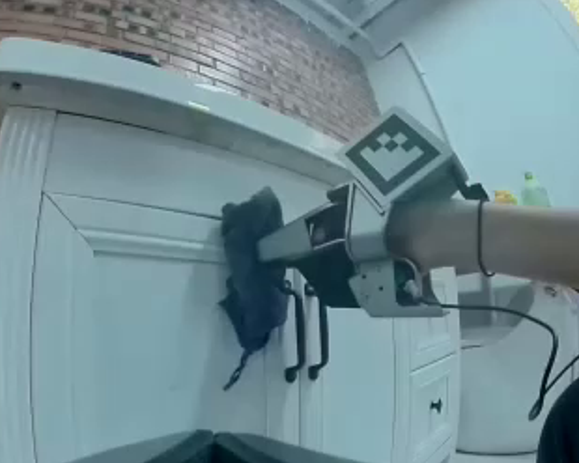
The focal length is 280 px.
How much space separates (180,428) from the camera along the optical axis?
8.58 inches

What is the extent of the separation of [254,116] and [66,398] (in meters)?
0.36

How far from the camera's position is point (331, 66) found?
1.91m

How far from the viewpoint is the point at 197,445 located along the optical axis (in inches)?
2.98

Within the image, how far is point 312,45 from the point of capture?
6.060 ft

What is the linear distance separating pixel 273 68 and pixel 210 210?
138.4cm

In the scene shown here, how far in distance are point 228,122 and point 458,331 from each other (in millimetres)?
832

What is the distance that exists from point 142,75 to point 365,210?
246mm

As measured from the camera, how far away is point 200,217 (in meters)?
0.30

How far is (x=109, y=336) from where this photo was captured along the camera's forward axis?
0.665ft

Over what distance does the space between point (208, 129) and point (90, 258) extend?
19.5cm

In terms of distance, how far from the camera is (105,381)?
0.19 meters

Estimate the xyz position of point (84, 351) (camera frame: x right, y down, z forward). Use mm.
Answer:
(-173, 100, 183)

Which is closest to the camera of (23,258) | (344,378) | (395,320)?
(23,258)

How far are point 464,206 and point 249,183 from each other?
0.806 feet

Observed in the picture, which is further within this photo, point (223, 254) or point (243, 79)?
point (243, 79)

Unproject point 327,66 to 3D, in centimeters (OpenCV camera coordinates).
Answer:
(29.1, -110.0, 187.1)

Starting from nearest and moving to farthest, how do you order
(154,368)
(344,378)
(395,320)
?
1. (154,368)
2. (344,378)
3. (395,320)

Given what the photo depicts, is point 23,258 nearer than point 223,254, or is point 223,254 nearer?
point 23,258

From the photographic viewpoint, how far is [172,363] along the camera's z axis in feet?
0.77

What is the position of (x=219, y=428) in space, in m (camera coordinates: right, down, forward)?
(-0.065, 0.208, 0.246)

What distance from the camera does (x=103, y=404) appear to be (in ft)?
0.59

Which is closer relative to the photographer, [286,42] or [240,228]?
[240,228]
